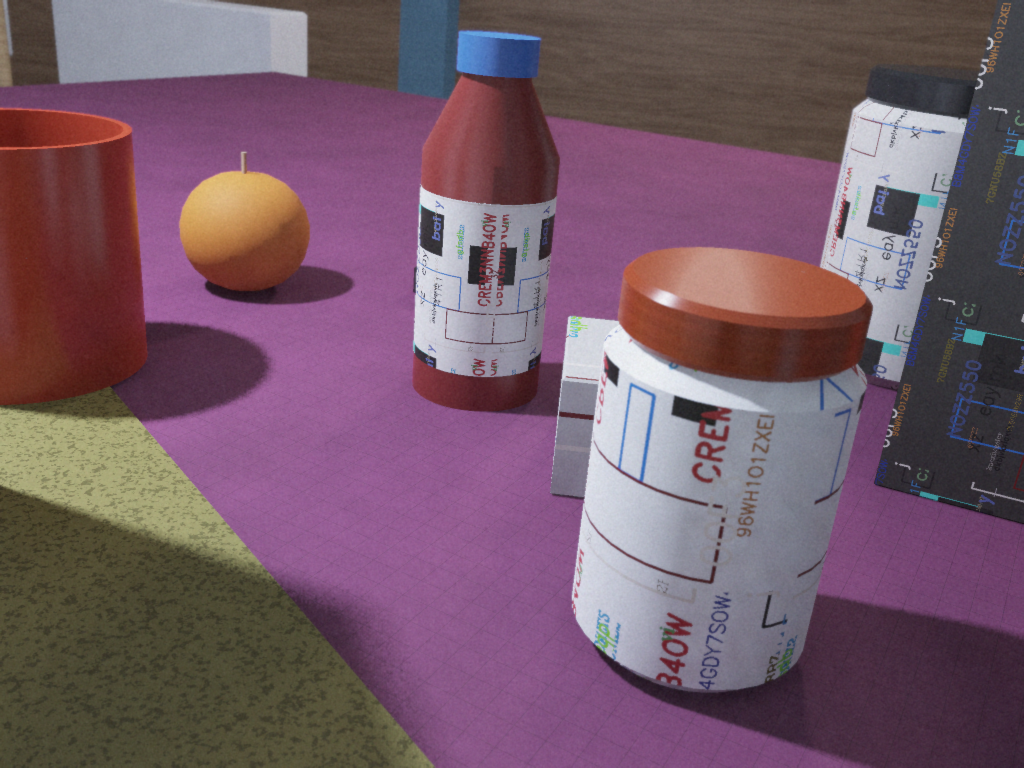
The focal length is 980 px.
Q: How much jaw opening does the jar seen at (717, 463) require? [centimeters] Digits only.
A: 5.9
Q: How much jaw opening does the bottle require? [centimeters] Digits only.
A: 5.1
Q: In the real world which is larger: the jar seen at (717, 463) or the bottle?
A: bottle
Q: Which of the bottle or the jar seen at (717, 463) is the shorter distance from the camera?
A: jar
